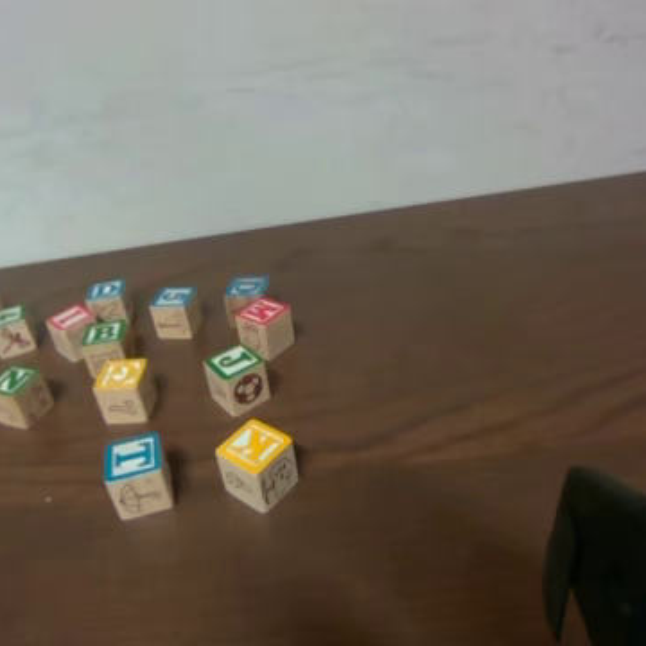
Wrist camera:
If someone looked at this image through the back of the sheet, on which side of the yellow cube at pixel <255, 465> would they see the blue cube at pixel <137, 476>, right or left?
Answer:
right
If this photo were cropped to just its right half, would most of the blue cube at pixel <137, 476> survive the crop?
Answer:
no
